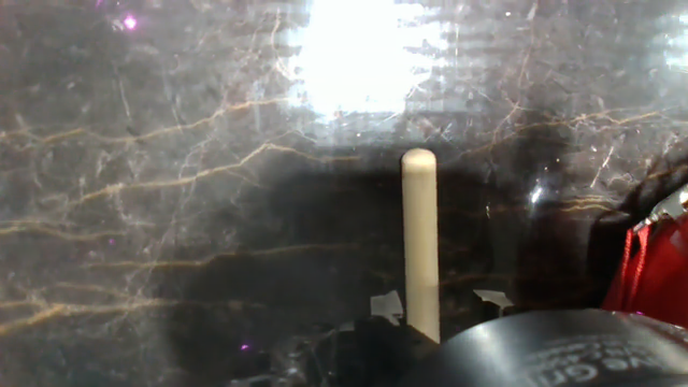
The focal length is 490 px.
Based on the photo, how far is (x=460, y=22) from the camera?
0.196m

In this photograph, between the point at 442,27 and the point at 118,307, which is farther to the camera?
the point at 118,307

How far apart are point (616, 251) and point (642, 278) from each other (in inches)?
0.72

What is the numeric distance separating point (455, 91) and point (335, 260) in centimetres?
8.9

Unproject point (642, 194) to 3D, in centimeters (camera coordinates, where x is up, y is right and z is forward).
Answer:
(0.1, 12.7, 21.3)

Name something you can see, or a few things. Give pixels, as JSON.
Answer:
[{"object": "drumstick", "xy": [418, 242]}]

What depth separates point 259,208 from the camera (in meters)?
0.212

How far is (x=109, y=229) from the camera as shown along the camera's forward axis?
213mm

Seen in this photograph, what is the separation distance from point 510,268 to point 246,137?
5.10 inches

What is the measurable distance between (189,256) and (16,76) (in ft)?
0.330

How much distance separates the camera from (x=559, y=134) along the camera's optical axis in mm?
206

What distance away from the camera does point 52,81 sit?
19.8 centimetres

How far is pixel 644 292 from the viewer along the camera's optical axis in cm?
19.9

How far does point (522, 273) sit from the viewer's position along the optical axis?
0.721 feet

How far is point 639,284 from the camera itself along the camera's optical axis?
0.203 metres

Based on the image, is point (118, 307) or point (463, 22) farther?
point (118, 307)

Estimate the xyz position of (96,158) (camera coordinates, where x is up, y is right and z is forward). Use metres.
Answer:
(0.016, -0.107, 0.206)
